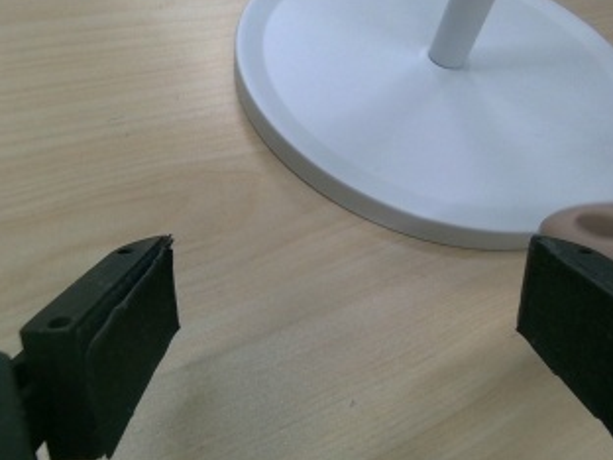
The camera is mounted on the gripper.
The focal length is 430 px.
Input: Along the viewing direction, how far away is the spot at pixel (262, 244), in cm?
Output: It's 15.7 cm away.
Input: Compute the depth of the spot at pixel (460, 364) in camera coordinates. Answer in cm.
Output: 14.1 cm.
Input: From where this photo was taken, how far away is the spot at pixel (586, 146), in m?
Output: I'd estimate 0.192 m.
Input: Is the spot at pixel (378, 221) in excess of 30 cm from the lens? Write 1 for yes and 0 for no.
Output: 0
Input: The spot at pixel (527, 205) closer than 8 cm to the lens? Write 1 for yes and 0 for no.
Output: 0
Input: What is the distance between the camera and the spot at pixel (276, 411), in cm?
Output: I'd estimate 12.7 cm.
